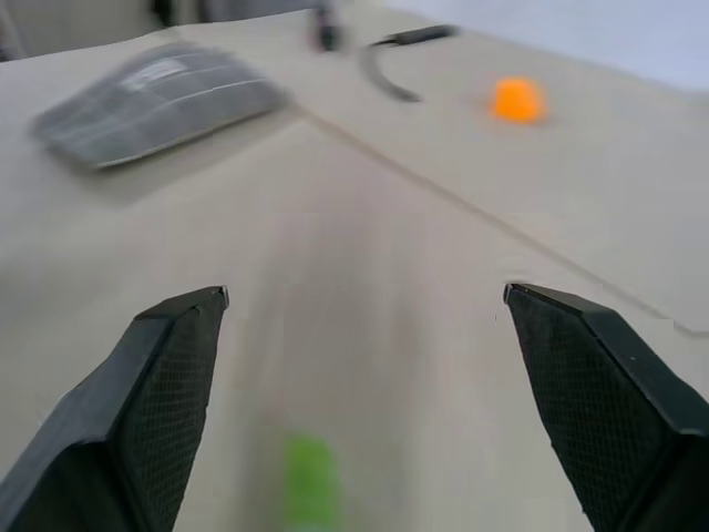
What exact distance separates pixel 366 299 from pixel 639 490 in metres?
0.174

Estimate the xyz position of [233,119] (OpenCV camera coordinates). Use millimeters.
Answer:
(-95, -120, 357)

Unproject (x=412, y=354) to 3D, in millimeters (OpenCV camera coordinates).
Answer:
(29, 41, 202)

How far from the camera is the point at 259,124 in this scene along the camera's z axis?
1.322ft

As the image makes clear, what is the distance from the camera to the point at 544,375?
8.4 cm

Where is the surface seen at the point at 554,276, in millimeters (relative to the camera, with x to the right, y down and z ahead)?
(117, 6, 247)

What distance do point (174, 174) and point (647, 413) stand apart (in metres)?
0.338

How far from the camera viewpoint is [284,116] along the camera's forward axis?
1.359ft

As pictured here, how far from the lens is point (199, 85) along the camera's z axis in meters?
0.349

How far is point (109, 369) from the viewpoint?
0.210ft

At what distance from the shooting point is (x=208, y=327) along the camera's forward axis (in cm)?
9.1

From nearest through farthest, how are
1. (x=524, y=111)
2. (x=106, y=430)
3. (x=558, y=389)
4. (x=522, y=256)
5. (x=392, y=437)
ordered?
(x=106, y=430) → (x=558, y=389) → (x=392, y=437) → (x=522, y=256) → (x=524, y=111)

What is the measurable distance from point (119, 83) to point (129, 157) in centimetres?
8.7

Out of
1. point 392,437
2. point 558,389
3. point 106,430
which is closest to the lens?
point 106,430

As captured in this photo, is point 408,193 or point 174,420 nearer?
point 174,420

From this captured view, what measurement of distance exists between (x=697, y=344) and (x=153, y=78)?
399 mm

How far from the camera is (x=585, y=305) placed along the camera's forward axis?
7.7cm

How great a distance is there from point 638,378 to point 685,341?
0.638 ft

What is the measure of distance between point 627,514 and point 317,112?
40.5 cm

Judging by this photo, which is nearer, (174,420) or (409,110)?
(174,420)

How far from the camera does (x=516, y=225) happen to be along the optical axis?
28.3 cm

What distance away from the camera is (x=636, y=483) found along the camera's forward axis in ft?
0.197

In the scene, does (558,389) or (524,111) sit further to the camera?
(524,111)
